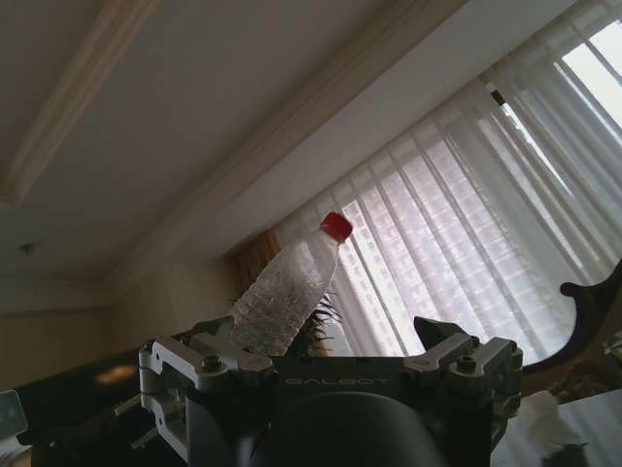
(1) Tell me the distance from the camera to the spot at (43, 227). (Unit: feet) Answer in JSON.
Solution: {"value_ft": 7.6}
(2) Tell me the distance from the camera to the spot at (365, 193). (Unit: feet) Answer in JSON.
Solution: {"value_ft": 9.6}
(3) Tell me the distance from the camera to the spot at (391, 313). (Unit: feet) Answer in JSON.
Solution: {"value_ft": 8.9}
